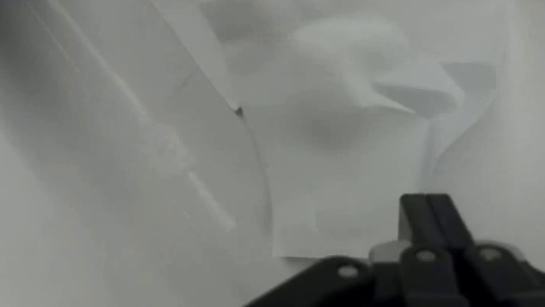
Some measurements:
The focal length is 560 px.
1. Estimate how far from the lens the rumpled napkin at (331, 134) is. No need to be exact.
About 10 in.
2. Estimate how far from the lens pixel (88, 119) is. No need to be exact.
About 13 in.
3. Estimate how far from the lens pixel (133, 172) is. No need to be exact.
About 13 in.
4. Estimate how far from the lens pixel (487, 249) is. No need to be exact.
About 5 in.
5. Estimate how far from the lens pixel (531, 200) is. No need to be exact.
About 8 in.
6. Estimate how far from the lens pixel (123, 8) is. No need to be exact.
About 11 in.
